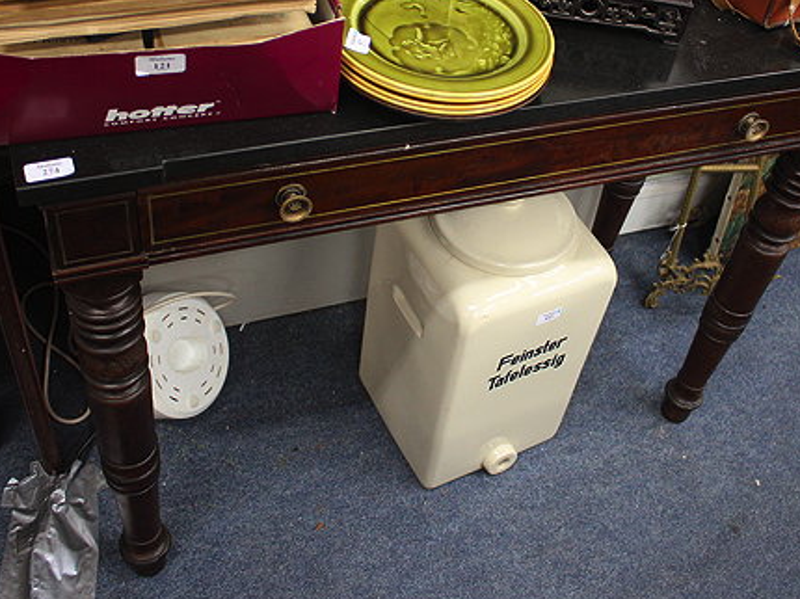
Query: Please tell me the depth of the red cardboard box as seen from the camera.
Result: approximately 1.31 m
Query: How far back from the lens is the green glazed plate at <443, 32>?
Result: approximately 1.49 m
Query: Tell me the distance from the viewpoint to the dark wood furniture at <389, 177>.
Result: approximately 1.44 m
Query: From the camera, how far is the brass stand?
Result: approximately 2.21 m
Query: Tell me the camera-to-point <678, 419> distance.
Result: approximately 2.01 m
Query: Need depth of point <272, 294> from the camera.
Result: approximately 2.04 m
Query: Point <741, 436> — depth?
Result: approximately 2.02 m
